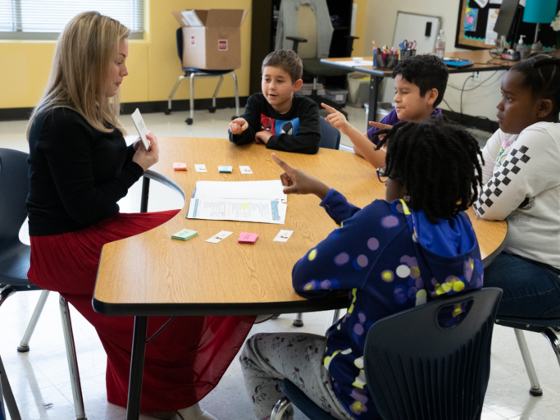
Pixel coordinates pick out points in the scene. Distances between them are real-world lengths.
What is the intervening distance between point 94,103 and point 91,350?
0.92 metres

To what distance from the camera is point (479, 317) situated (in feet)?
3.74

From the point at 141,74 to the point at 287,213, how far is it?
4.70 m

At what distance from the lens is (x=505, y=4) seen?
5048mm

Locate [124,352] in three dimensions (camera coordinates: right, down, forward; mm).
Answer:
(-439, 401, 1665)

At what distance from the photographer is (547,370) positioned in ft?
6.92

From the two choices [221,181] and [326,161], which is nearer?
[221,181]

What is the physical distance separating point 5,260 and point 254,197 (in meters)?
0.79

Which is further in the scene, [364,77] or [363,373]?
[364,77]

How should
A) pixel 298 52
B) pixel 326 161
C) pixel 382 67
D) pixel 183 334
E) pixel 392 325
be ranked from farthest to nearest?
1. pixel 298 52
2. pixel 382 67
3. pixel 326 161
4. pixel 183 334
5. pixel 392 325

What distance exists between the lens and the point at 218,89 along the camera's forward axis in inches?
249

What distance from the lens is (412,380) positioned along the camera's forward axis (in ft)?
3.68

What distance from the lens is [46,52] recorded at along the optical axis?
5442 millimetres

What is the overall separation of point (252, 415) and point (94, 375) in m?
0.56

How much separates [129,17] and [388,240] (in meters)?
5.45

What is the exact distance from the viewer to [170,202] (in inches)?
144

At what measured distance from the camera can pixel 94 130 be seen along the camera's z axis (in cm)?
167

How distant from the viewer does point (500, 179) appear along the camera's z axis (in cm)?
160

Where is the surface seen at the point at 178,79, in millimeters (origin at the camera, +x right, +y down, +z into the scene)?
(-1060, -1364, 6161)

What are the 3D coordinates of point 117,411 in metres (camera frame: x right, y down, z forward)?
(-0.49, 0.61, 1.80)

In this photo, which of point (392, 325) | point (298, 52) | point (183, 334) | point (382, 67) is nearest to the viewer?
point (392, 325)

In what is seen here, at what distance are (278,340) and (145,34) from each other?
5.17 meters

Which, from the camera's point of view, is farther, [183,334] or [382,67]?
[382,67]
